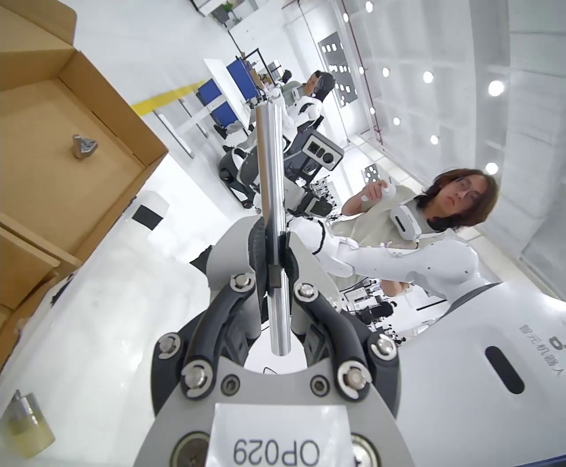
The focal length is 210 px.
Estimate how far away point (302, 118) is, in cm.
205.5
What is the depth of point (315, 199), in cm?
31.1
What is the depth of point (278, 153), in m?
0.114
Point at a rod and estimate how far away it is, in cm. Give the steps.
Position in the image: (270, 176)
Opposite edges: (268, 102), (279, 356)
Size in the image = √((279 − 268)² + (356 − 102)²) = 254 px
True size ≈ 15.2 cm
Distance from the camera = focal length × true size ÷ size in the image = 210 × 15.2 ÷ 254 = 12.6 cm
